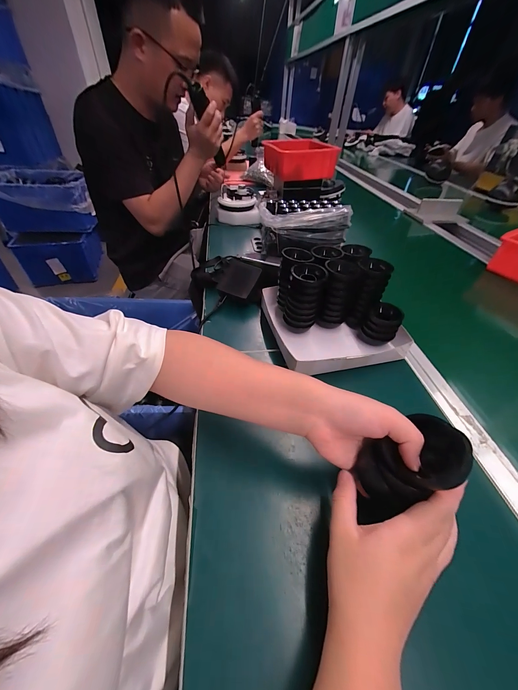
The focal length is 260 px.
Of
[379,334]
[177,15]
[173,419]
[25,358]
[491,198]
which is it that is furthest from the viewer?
[491,198]

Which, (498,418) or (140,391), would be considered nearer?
(140,391)

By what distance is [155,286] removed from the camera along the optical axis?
0.958 m

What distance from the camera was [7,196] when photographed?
5.075 ft

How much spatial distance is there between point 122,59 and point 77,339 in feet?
3.031

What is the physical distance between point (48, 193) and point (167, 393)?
6.458ft

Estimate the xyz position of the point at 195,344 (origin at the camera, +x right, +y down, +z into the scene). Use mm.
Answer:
(-76, -1, 309)

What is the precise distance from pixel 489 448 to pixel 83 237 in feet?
7.166

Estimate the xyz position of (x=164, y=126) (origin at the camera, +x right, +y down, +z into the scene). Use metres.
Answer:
(-0.296, -0.684, 0.814)

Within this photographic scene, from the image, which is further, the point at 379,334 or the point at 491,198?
the point at 491,198

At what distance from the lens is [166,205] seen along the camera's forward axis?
741 mm

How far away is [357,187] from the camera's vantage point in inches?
50.27

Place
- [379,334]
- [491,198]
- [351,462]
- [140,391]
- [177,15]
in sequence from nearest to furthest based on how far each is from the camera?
1. [351,462]
2. [140,391]
3. [379,334]
4. [177,15]
5. [491,198]

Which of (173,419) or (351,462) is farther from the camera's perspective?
(173,419)

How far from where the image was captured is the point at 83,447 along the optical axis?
20.3 centimetres

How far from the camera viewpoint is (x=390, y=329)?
16.95 inches

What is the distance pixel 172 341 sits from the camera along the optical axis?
31.4cm

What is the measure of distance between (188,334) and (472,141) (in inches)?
107.51

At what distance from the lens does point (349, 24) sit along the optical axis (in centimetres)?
149.3

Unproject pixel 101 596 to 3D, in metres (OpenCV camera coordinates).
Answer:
(-0.108, 0.173, 0.178)

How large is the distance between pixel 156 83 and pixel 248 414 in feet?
3.073

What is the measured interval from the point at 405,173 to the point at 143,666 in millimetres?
2654

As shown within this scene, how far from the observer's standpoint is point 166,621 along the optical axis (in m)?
0.270
